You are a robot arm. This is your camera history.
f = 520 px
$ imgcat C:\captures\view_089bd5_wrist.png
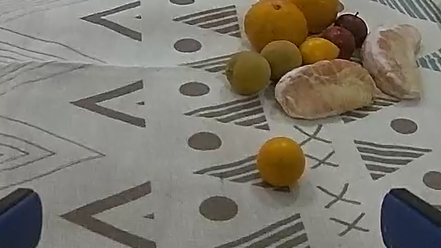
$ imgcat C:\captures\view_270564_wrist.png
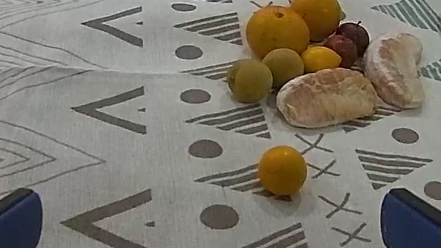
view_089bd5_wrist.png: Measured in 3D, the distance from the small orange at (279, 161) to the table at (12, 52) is 19.3 cm.
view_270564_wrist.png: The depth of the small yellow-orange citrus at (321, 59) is 33.4 cm.
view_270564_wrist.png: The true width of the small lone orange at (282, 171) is 2.5 cm.
